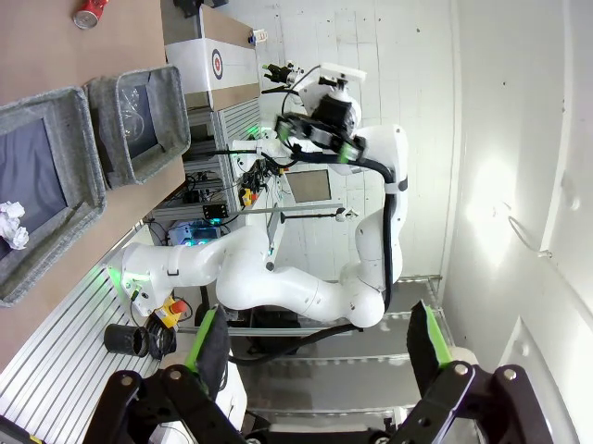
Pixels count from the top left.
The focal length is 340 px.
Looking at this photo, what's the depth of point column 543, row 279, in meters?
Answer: 1.719 m from the camera.
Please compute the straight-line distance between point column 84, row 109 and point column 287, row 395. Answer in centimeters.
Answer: 312.9 cm or so.
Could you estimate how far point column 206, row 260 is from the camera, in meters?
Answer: I'd say 0.825 m.
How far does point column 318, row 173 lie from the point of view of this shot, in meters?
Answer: The camera is 2.749 m from point column 318, row 173.
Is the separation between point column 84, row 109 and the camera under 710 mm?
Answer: Yes.
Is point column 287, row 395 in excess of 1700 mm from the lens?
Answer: Yes.
